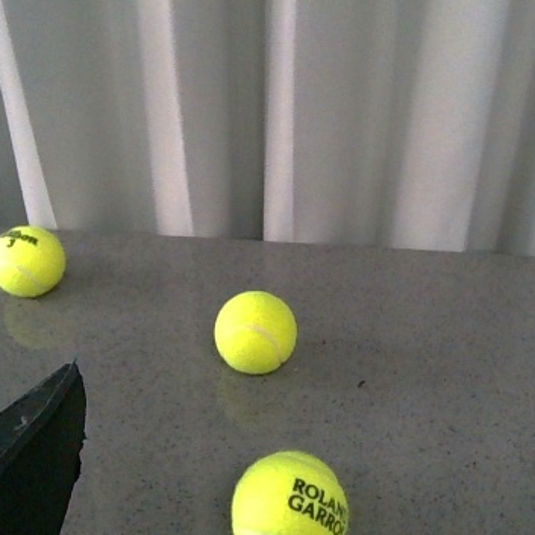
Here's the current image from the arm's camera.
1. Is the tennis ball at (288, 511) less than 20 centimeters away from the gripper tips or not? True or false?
False
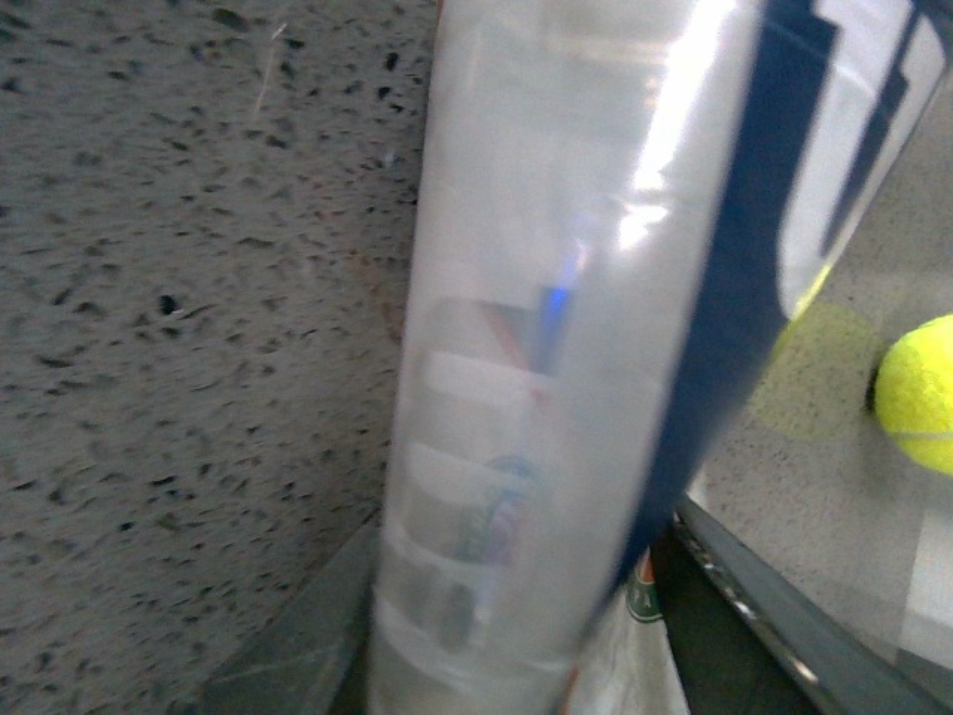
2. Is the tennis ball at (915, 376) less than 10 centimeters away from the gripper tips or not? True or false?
False
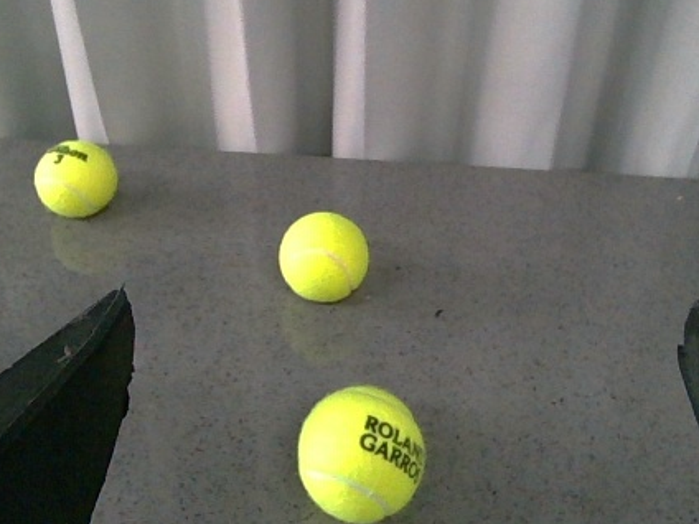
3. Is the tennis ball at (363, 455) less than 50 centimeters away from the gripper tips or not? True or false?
True
